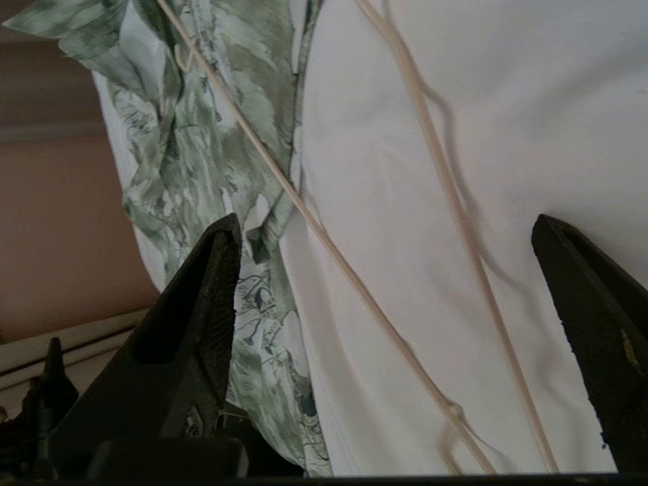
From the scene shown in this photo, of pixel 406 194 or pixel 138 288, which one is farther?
pixel 138 288

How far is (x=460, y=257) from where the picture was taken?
5.73 inches

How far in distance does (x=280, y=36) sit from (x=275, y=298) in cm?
17.2

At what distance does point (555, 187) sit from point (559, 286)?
2.7 cm

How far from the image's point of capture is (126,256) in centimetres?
155.8

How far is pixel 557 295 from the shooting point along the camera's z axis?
101 millimetres

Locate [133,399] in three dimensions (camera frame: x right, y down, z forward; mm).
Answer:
(-29, 24, 69)

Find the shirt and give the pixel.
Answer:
[208, 155]

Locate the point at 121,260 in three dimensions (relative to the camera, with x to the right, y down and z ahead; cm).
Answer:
(-69.6, 6.2, 155.4)

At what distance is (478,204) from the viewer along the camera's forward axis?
0.134 meters

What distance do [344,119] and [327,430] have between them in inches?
8.74

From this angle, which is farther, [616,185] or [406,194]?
[406,194]

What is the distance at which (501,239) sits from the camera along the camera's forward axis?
130mm

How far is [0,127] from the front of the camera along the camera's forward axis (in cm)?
134.8

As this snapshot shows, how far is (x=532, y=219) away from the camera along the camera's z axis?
11.9 cm

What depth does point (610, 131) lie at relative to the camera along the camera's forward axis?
0.314 ft

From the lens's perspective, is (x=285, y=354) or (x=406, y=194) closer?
(x=406, y=194)

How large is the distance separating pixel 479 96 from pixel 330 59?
0.257ft
